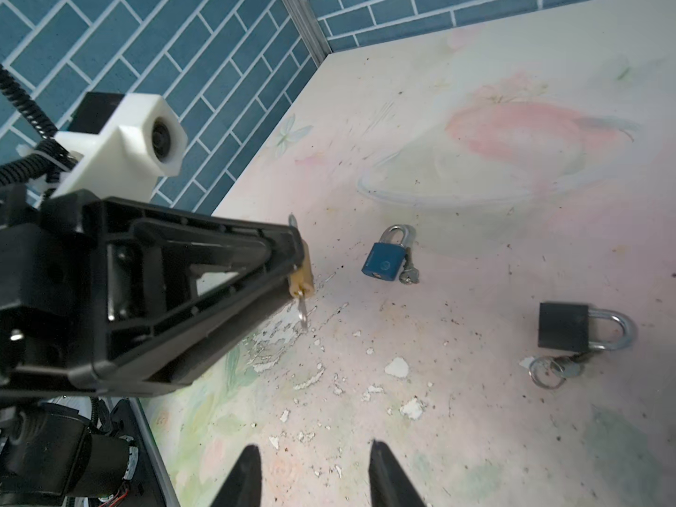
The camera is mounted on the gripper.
Q1. How much further along its pointing direction must the tool tip go to reach the level of the padlock seen at <384, 260>? Give it in mm.
A1. 245

Q2. Does reaching the padlock seen at <384, 260> mean moving the hand left or right?
A2. right

